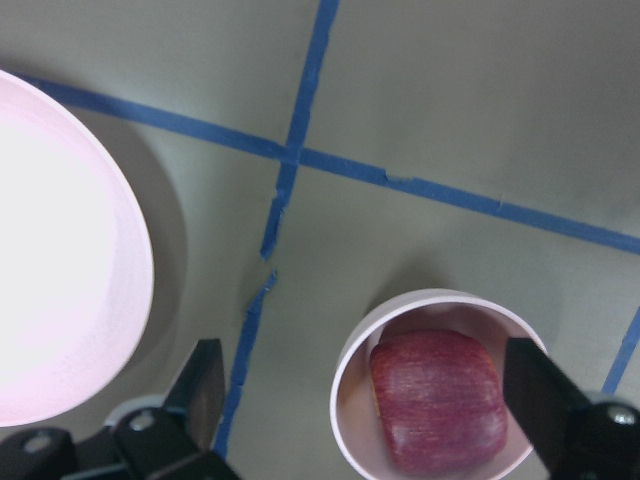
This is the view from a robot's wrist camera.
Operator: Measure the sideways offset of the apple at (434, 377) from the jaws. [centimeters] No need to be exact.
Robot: For the fingers to line up with the apple at (434, 377), the hand should shift 4 cm to the right.
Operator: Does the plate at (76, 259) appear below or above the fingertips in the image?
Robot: The plate at (76, 259) appears above the fingertips in the image.
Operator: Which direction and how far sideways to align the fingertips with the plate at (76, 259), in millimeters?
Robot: The sideways correction needed to align the end effector with the plate at (76, 259) is 157 mm to the left.
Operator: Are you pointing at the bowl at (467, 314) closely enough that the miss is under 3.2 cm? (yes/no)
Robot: no
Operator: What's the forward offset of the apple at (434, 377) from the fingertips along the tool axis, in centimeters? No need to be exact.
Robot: Ignoring sideways offset, the apple at (434, 377) is ahead of the fingertips along the gripper's axis by 8 cm.
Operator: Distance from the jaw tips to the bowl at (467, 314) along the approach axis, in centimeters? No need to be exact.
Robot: Only counting the approach direction, the bowl at (467, 314) is forward of the fingertip plane by 11 cm.
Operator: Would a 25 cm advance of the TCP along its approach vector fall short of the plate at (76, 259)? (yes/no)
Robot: no
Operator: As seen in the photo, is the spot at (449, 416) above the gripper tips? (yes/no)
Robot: No.
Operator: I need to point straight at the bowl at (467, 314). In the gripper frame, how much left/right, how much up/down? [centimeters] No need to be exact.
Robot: The in-plane displacement from the gripper axis to the bowl at (467, 314) amounts to 7 cm to the right and 3 cm down.
